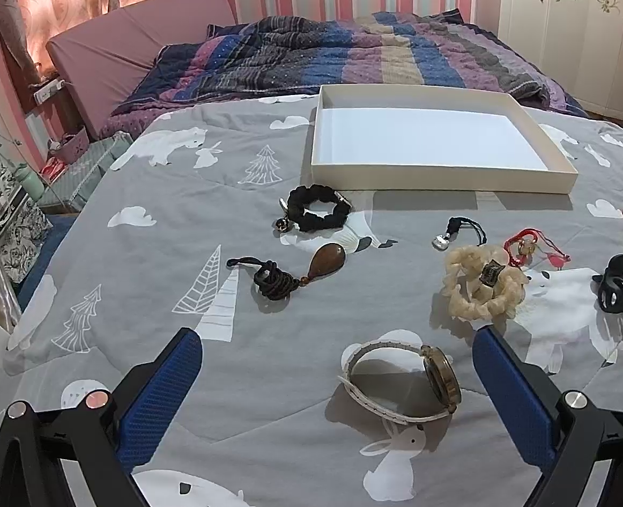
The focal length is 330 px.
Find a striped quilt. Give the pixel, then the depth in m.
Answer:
(335, 52), 1.432 m

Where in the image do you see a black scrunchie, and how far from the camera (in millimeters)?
[317,207], 342 millimeters

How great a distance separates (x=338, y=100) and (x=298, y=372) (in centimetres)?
42.9

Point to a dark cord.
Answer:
(274, 280)

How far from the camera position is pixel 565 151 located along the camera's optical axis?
15.19 inches

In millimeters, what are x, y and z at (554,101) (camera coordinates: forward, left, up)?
(990, -998, 622)

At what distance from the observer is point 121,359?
0.240 meters

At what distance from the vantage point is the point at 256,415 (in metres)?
0.209

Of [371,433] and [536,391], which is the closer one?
[536,391]

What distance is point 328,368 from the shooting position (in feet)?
0.751

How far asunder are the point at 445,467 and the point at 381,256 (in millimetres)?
186

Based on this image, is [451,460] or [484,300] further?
[484,300]

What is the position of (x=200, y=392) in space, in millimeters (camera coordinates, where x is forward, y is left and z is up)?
(222, 83, -104)

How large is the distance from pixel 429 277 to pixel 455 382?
0.370ft

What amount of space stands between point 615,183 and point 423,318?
1.321ft

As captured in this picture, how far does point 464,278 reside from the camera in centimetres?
26.1

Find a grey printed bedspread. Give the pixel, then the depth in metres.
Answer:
[282,433], 0.199 metres

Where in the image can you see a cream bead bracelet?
(483, 288)

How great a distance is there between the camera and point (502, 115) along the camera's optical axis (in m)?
0.460

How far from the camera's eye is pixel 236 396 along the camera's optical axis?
8.62 inches

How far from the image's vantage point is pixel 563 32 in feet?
5.045

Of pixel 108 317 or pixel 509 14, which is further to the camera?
pixel 509 14

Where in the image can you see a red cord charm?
[528,245]
